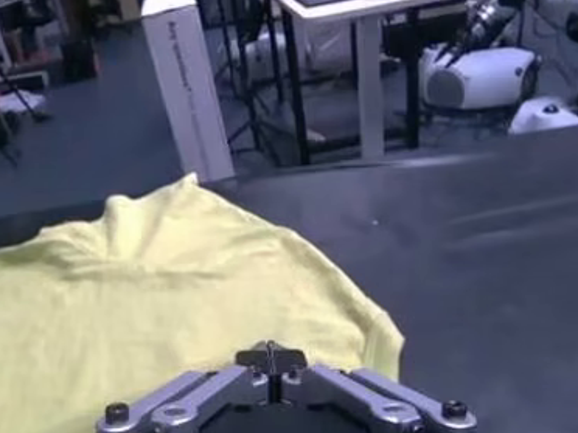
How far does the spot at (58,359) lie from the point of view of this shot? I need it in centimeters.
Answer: 31.6
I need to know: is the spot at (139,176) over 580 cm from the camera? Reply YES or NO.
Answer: NO
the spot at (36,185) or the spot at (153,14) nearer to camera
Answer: spot at (153,14)
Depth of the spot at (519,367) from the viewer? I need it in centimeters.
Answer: 27.4
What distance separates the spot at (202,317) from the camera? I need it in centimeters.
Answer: 33.3
